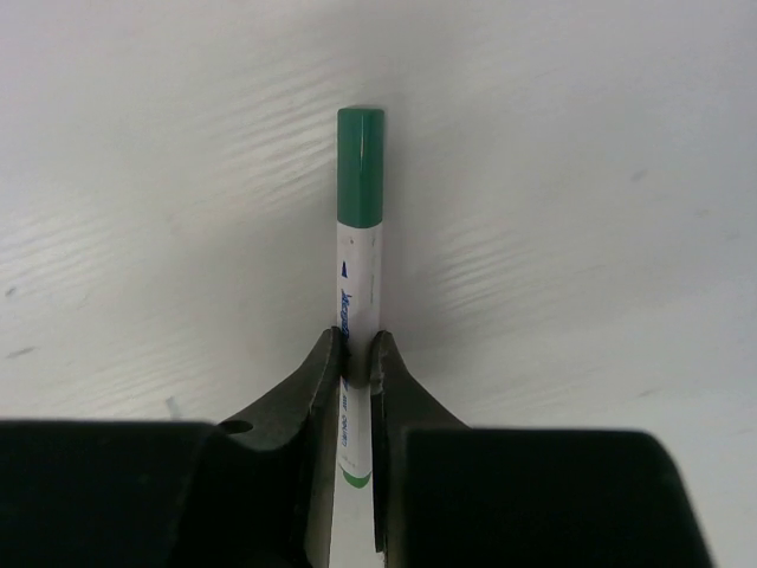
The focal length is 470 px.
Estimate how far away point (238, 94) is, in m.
0.125
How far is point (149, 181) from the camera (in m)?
0.135
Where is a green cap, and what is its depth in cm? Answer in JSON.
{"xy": [358, 124], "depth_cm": 11.5}
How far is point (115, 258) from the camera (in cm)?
14.4
